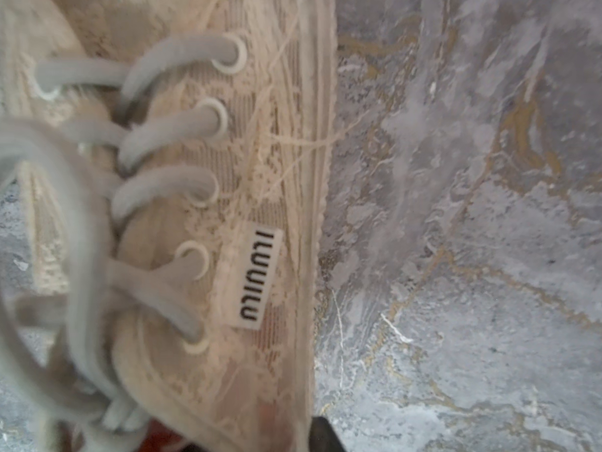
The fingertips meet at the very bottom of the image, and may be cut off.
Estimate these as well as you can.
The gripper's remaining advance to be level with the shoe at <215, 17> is 0.032 meters.
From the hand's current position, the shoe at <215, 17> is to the left.
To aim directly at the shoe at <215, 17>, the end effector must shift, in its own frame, up.
